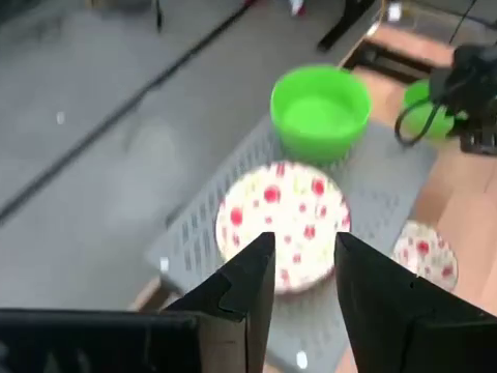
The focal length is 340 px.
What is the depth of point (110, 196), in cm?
157.3
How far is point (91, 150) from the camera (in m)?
1.722
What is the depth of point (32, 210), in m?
1.532
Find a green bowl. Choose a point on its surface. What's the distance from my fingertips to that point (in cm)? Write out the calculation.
Where the fingertips would meet: at (301, 249), depth ≈ 11.0 cm
Green bowl: at (321, 99), depth ≈ 45.9 cm
Forward = object depth - fingertip depth = 45.9 - 11.0 = 34.9 cm
Right of the fingertips ≈ 6.0 cm
Down from the fingertips ≈ -14.3 cm
Total distance = sqrt(forward^2 + right^2 + down^2) = sqrt(34.9^2 + 6.0^2 + (-14.3)^2) = 38.2 cm
